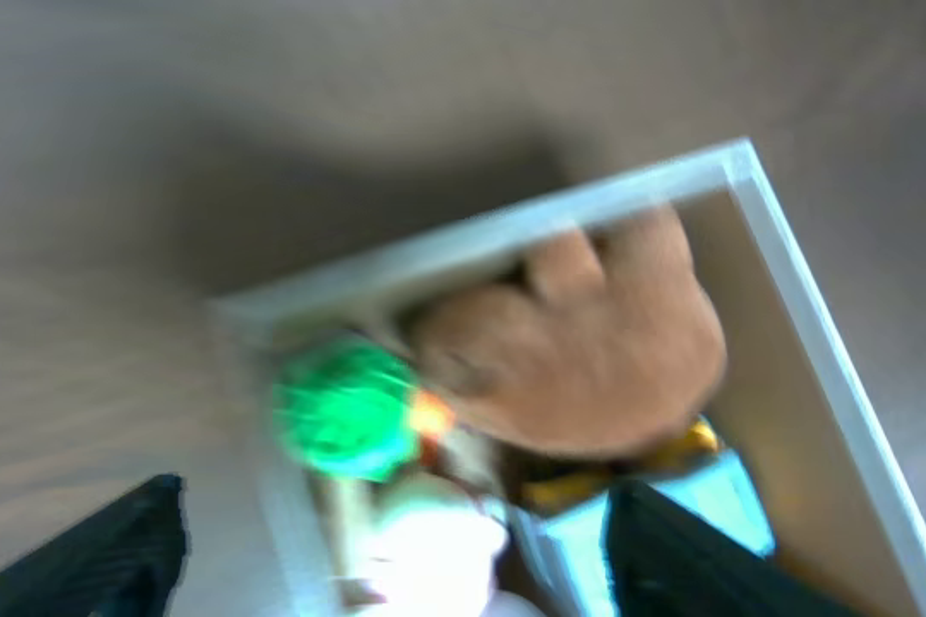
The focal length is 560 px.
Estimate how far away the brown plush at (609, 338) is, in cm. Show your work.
Actual size ≈ 10.4 cm
Edge pixels: (451, 400), (708, 300)
Size in pixels = √((708 − 451)² + (400 − 300)²) = 276 px
Distance = focal length × actual size ÷ size in pixels = 560 × 10.4 ÷ 276 = 21.1 cm
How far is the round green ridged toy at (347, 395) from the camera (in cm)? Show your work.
Actual size ≈ 5.3 cm
Edge pixels: (347, 338), (347, 475)
Size in pixels = 475 − 338 = 137 px
Distance = focal length × actual size ÷ size in pixels = 560 × 5.3 ÷ 137 = 21.7 cm
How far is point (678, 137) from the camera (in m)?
0.32
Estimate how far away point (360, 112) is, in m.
0.29
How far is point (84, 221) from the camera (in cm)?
26.2
